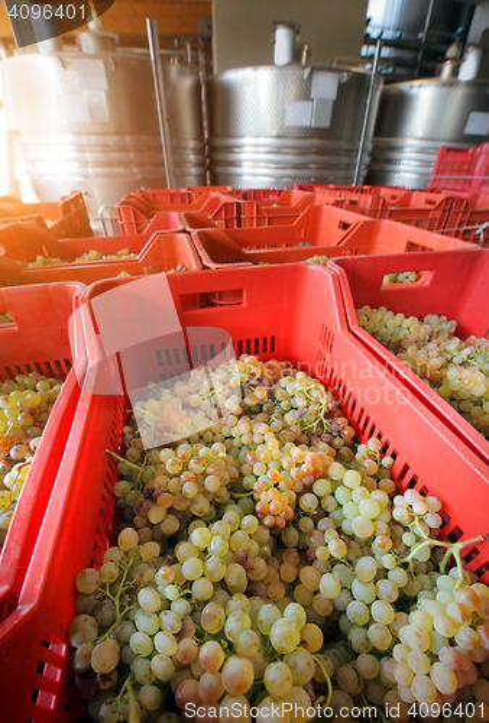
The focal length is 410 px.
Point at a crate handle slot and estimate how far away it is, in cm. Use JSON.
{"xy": [401, 284], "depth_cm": 61.7}
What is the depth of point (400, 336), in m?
0.574
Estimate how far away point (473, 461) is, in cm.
34.2
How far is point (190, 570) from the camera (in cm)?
34.8
